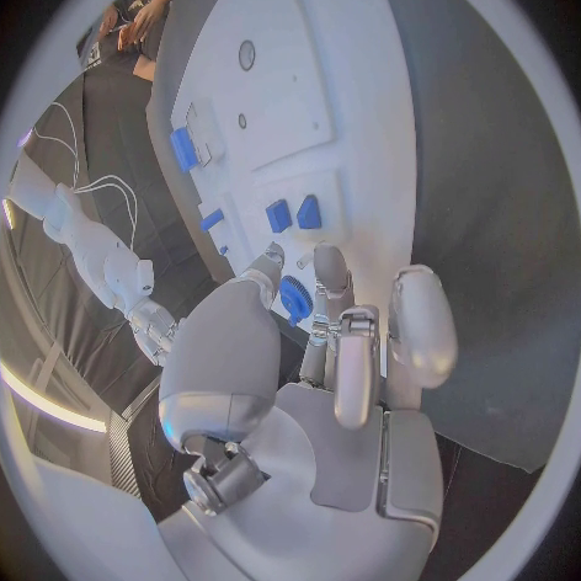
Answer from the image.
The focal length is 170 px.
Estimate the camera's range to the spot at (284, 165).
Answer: ~13 cm
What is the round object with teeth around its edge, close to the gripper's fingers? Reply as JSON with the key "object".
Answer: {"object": "gear"}
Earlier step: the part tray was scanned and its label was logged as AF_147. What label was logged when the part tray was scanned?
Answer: The part tray's label was logged as AF_147.
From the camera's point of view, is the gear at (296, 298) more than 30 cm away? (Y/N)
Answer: N
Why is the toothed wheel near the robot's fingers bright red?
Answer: The toothed wheel near the robot's fingers is blue, not red.
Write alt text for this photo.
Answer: A grey robot hand reaches toward a white table with several blue parts on it, while another white robot arm is visible to the left.
